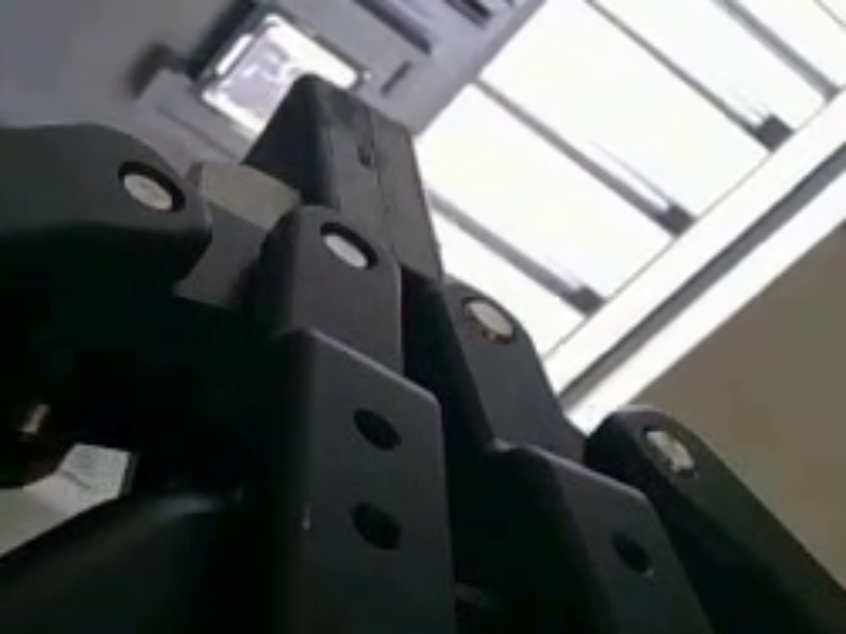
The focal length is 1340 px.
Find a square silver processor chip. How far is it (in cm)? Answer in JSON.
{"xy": [267, 55], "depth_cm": 36.2}
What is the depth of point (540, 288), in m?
0.425
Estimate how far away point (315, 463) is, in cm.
8.4
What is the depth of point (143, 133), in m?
0.388
